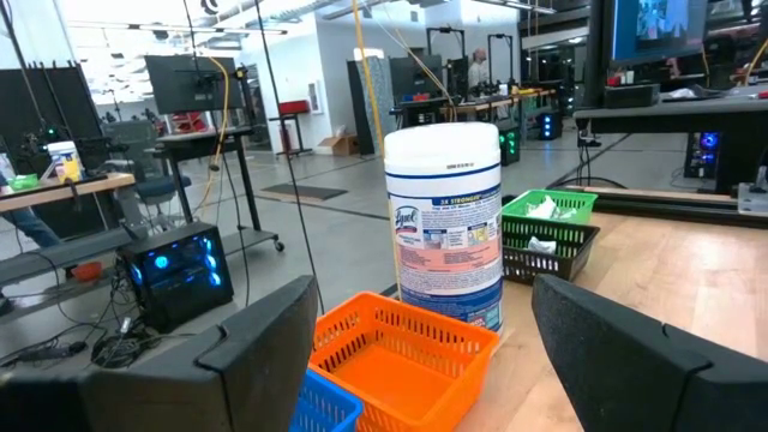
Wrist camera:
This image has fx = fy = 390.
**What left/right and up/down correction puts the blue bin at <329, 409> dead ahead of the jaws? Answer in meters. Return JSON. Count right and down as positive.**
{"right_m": -0.051, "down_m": 0.163}

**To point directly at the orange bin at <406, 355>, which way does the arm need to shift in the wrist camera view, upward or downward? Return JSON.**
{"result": "down"}

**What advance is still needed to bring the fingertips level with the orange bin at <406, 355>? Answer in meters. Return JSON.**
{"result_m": 0.213}

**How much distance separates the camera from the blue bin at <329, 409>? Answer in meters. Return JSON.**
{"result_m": 0.272}

